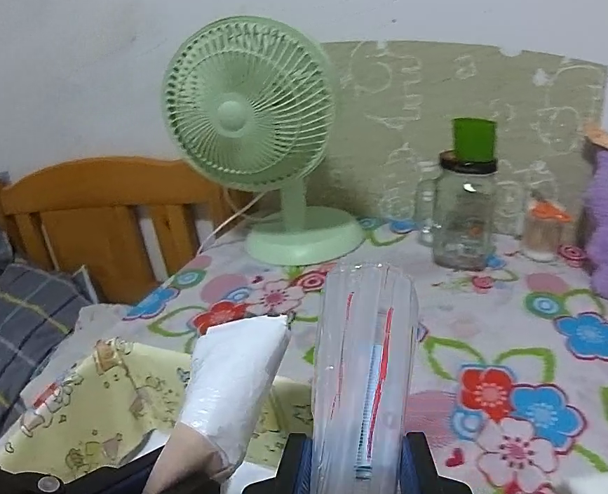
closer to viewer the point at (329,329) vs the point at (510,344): the point at (329,329)
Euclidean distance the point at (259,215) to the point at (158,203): 23 cm
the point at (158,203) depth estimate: 84 cm
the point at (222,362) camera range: 15 cm
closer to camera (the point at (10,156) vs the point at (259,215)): the point at (259,215)
